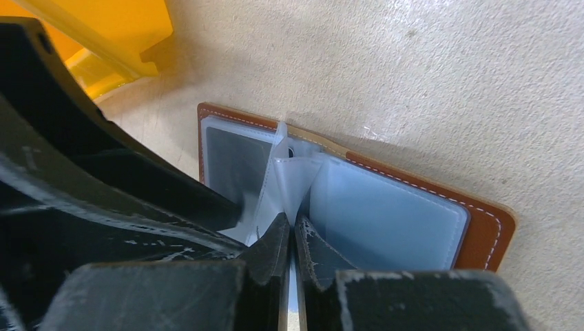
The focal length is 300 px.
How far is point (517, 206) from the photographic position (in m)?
0.094

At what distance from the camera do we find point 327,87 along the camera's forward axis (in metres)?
0.123

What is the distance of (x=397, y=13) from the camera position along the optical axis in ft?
0.325

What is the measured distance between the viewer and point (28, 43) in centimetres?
9.7

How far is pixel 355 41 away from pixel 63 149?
11.8cm

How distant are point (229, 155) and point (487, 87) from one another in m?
0.121

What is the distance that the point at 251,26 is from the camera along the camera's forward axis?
13.8cm

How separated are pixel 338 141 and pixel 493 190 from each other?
0.193 ft

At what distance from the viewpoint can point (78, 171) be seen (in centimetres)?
8.9

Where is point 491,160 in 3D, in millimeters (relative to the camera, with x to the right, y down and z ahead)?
(62, -3, 95)

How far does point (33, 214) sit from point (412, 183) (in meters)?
0.122

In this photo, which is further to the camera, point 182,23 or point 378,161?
point 182,23

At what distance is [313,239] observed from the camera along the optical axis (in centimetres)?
10.3

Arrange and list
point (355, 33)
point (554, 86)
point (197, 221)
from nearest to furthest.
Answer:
point (554, 86)
point (355, 33)
point (197, 221)

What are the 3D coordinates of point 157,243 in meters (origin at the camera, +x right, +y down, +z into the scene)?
(-0.054, 0.028, 0.114)

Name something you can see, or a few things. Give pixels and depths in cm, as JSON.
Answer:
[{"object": "orange tray", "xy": [104, 28], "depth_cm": 13.8}]

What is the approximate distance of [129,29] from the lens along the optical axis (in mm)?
149
